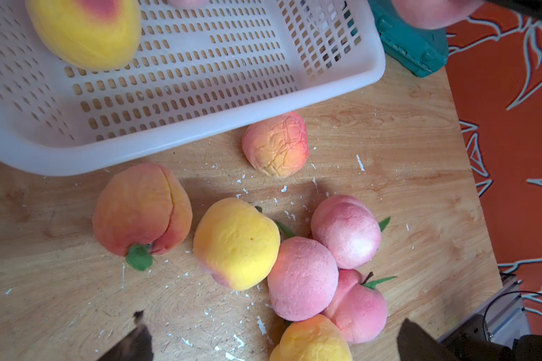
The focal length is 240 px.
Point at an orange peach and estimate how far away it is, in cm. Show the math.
Pixel: (275, 149)
Edge pixels: (246, 157), (306, 138)
Span in pixels = sqrt((306 - 246)^2 + (157 - 138)^2) = 63 px
Actual span: about 6.6 cm
Distance = focal length * actual span / span in pixels = 240 * 6.6 / 63 = 25.1 cm
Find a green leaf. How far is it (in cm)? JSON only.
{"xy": [140, 260], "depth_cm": 18.7}
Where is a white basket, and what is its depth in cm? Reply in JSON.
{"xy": [231, 63], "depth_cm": 29.2}
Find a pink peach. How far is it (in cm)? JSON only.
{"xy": [303, 274], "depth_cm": 21.5}
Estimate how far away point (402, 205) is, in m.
0.41
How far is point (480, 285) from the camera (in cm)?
49.0
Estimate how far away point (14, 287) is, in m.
0.18
